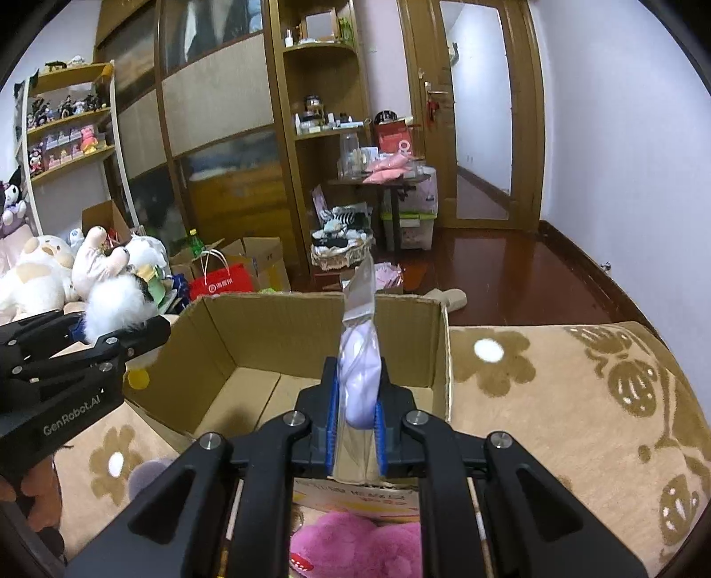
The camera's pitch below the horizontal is 33°.
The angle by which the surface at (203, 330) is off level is 90°.
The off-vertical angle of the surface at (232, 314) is 3°.
